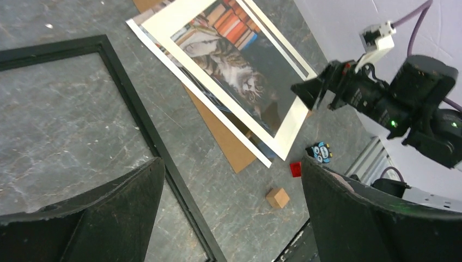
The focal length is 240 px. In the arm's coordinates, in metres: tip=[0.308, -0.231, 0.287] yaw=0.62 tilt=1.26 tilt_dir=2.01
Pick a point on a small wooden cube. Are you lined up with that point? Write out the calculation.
Small wooden cube: at (278, 198)
Spot straight below the gripper: (150, 193)
Error right in the image ~ 0.240 m
Error up in the image ~ -0.005 m
Image right, in the arm's axes = (cos(yaw), sin(yaw)) = (cos(0.62), sin(0.62)) = (0.814, 0.581)
Image up, in the arm's axes = (-sin(yaw), cos(yaw)) = (-0.581, 0.814)
Move = error right * image right + error up * image up = 0.240 * (0.814, 0.581) + (-0.005) * (-0.581, 0.814) = (0.198, 0.135) m
Target = tip + move = (0.308, -0.231) + (0.198, 0.135) = (0.506, -0.096) m
Distance to move = sqrt(0.198**2 + 0.135**2) = 0.240 m
Lined up (within 0.02 m)? 0.240 >= 0.02, so no
